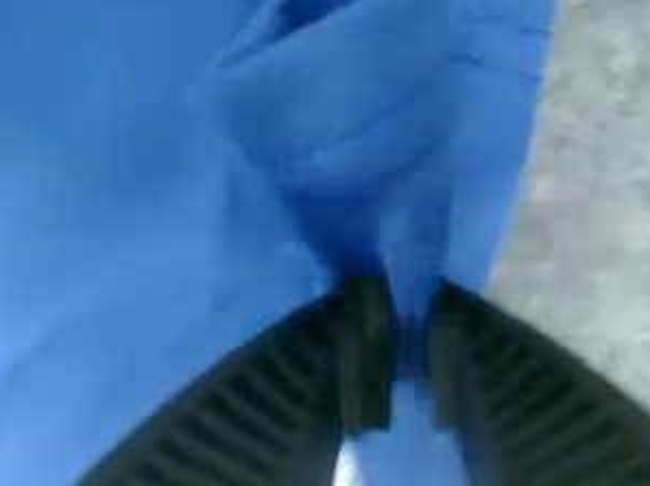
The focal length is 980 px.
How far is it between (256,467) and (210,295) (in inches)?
2.55

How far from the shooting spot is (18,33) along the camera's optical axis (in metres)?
0.148

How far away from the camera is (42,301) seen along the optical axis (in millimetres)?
165

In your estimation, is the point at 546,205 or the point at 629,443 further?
the point at 546,205

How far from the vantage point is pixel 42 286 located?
16.4 cm

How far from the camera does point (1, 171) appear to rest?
0.513 ft

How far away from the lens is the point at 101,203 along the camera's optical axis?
0.158m

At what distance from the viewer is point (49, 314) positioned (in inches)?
6.54

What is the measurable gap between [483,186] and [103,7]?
62 mm

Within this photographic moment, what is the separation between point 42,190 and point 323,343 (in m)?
0.060

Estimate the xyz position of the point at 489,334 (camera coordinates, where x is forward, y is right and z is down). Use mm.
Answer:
(118, 20, 11)

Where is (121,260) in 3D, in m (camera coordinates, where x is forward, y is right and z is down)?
(0.162, -0.032, 0.002)

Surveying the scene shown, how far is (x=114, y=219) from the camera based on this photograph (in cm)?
16.0

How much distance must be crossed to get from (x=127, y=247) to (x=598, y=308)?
85 mm

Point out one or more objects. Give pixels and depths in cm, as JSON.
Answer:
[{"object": "blue shirt", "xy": [38, 51], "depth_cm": 14.9}]

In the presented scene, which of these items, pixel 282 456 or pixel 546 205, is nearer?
pixel 282 456

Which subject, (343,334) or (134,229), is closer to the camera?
(343,334)

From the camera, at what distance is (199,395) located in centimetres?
10.9
